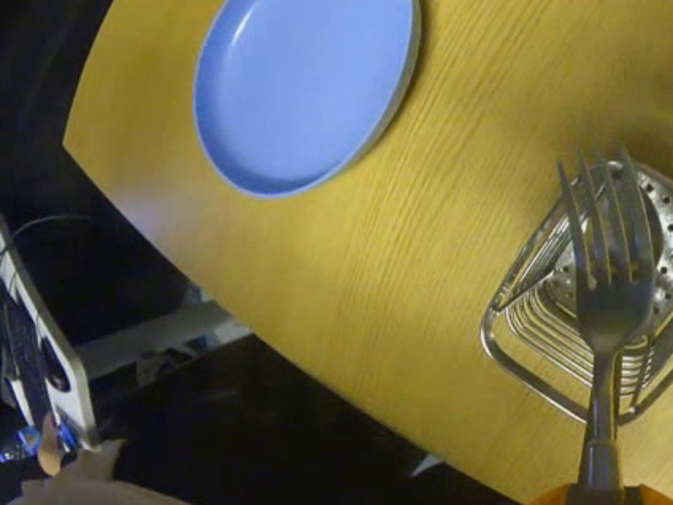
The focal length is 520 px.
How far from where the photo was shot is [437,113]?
0.300 metres

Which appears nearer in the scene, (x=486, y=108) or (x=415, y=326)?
(x=486, y=108)

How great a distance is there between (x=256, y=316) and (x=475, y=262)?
0.213 meters

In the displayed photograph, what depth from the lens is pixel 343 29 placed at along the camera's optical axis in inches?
13.22

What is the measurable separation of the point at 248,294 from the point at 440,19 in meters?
0.277

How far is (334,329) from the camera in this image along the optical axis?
1.251ft

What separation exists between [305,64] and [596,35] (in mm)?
202

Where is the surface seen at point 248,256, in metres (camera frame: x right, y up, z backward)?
(-0.074, -0.002, -0.428)

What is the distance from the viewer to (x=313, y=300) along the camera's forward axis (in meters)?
0.388

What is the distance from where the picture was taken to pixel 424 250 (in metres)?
0.318

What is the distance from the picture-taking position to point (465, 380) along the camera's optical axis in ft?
1.043

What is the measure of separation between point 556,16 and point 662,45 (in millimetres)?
64

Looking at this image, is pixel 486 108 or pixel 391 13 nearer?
pixel 486 108

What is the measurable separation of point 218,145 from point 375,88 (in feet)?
0.504

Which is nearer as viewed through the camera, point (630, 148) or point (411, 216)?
point (630, 148)

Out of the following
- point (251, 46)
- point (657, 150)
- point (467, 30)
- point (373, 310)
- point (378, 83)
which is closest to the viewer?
point (657, 150)

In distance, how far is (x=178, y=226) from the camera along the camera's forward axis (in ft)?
1.616

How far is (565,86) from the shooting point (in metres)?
0.250

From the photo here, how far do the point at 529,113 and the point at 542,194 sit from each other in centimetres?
5.3

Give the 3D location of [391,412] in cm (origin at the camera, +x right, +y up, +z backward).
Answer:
(3.4, -13.1, -36.7)

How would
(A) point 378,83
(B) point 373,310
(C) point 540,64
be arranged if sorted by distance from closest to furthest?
(C) point 540,64
(A) point 378,83
(B) point 373,310

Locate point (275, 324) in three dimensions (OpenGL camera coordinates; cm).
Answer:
(-5.2, -6.3, -42.4)

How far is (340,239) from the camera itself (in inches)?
14.17
